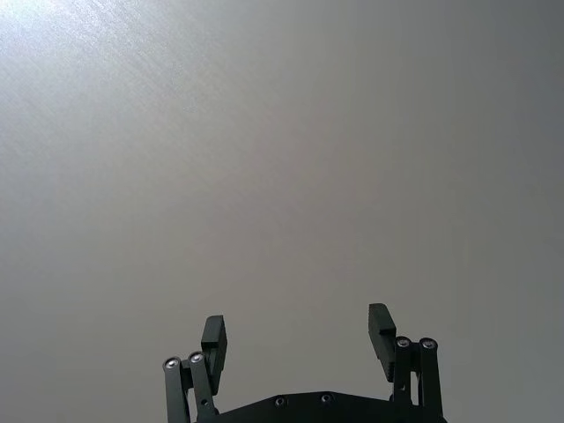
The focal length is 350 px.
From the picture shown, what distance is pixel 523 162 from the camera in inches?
14.32

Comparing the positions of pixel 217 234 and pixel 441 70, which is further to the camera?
pixel 441 70

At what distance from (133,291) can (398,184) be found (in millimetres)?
281

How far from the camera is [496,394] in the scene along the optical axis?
1.125ft

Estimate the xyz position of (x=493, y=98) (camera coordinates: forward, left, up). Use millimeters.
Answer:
(367, -224, 115)

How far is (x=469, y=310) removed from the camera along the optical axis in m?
0.348

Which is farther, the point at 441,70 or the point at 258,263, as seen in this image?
the point at 441,70

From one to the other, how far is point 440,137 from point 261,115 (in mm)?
187

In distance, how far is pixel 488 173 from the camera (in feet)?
1.182

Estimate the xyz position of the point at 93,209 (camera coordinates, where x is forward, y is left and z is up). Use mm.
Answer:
(332, 182, -3)

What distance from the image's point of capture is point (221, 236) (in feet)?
1.110

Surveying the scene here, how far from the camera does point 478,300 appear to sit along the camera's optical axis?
349 millimetres

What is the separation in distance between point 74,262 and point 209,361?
240mm

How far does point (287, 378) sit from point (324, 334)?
55 millimetres

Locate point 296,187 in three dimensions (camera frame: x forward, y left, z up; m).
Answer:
(0.347, -0.013, 0.019)

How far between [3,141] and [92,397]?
25.6 centimetres

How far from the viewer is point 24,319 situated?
320mm

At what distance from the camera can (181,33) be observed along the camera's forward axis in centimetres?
35.1

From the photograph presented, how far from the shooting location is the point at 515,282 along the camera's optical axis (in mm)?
353

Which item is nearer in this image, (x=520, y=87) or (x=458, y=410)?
(x=458, y=410)

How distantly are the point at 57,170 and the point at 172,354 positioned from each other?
0.208 meters
